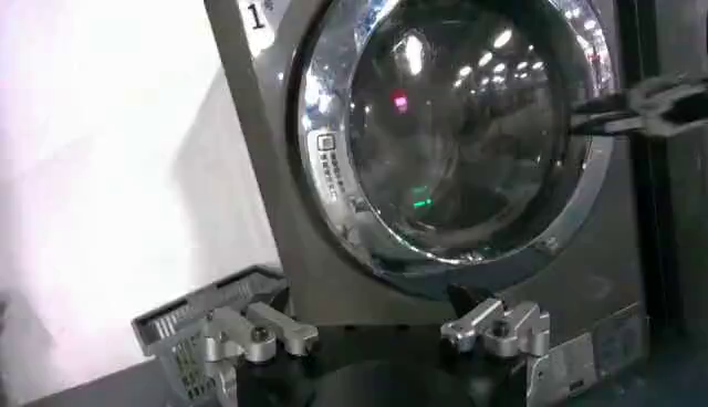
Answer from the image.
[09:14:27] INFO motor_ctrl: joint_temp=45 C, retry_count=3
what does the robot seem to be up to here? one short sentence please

it seems to be working at a front-loading laundry machine, perhaps about to open its door.

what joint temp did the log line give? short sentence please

the joint temperature was 45 c.

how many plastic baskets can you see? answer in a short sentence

there is one basket, at the lower left.

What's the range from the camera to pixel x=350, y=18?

19.9 inches

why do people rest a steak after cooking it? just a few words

so it keeps its juices

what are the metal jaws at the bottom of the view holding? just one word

nothing

